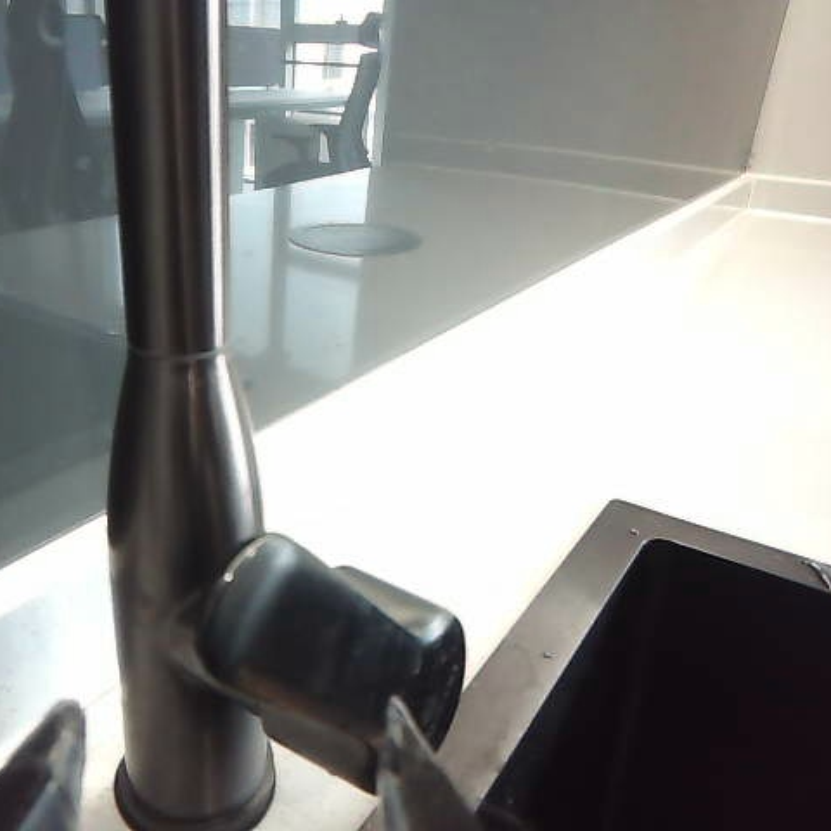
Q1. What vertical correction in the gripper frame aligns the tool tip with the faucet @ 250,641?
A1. down by 36 millimeters

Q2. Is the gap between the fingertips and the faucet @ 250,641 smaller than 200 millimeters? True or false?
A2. true

